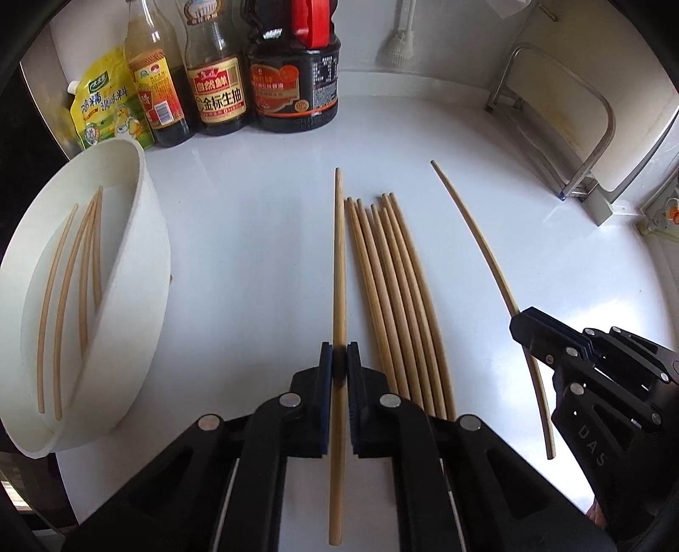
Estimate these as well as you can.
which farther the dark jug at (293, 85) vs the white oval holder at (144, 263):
The dark jug.
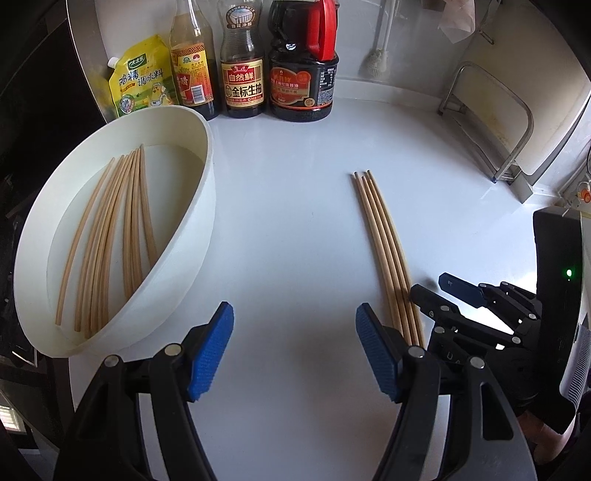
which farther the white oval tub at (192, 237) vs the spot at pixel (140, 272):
The spot at pixel (140, 272).
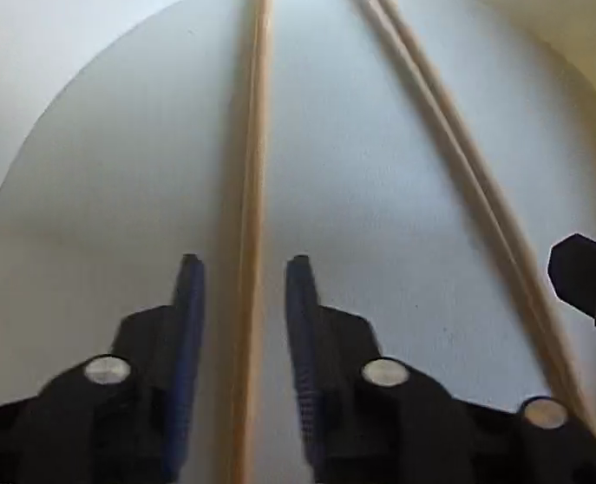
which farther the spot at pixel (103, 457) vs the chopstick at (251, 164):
The chopstick at (251, 164).
